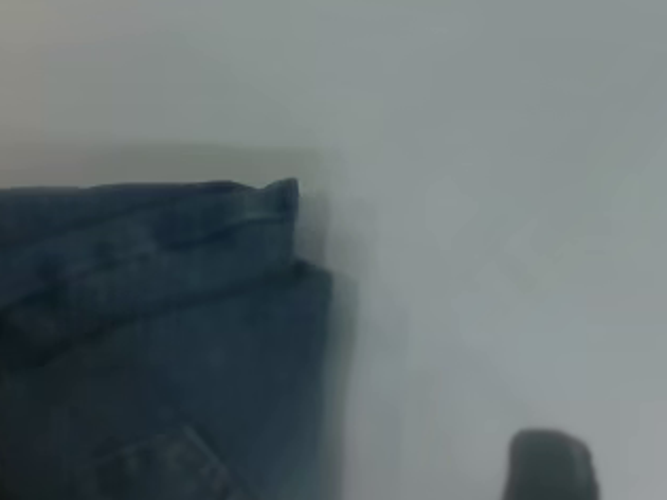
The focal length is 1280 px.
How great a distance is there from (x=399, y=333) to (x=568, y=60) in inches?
4.64

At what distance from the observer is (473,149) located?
1.535 feet

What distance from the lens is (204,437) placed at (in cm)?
45.3

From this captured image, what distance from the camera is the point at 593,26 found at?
0.466m

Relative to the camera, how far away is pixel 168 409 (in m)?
0.459

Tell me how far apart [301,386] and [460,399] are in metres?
0.056

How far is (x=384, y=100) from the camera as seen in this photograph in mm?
484

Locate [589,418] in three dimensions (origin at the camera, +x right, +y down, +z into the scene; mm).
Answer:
(86, 56, 430)

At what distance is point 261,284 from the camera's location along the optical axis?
47.0 cm

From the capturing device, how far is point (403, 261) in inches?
18.30

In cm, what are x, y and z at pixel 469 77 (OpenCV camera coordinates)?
(5.0, -6.5, 47.6)

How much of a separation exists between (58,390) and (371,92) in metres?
0.157

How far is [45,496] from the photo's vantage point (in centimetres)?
45.9

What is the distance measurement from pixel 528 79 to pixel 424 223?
0.066 meters

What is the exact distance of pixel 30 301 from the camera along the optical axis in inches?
19.05

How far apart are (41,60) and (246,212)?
0.403 feet

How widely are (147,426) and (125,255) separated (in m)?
0.065

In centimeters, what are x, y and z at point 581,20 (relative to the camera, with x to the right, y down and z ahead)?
(9.1, -8.5, 46.8)
